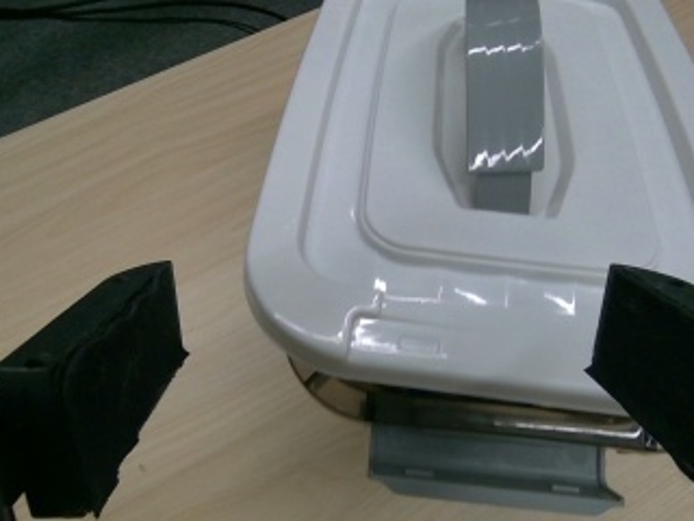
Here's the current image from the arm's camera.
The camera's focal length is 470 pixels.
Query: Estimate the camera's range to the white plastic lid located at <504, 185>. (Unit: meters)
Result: ~0.184m
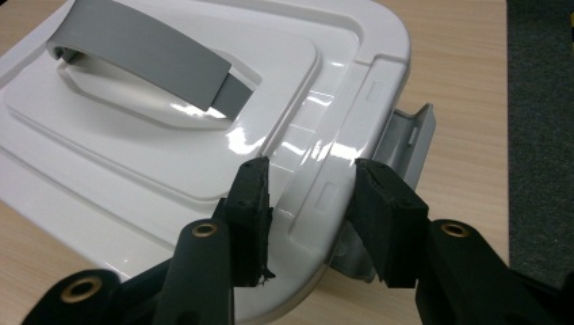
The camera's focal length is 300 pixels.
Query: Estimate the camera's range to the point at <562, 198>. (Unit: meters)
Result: ~0.827m
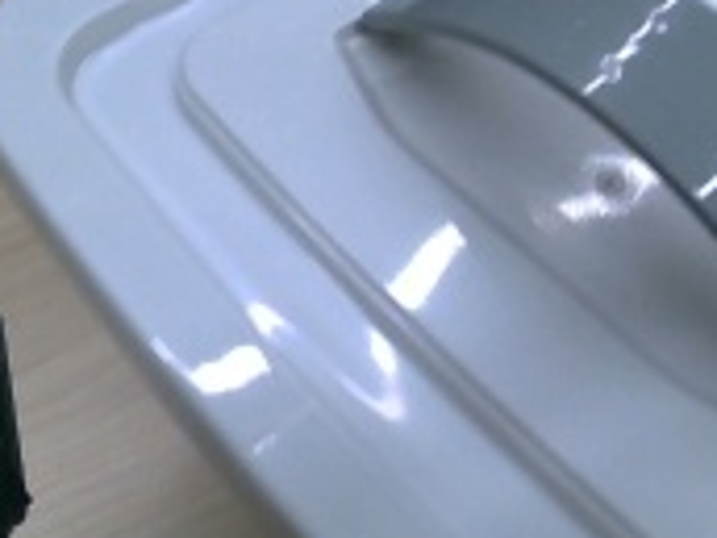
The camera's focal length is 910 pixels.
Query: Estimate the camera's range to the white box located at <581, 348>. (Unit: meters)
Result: ~0.151m
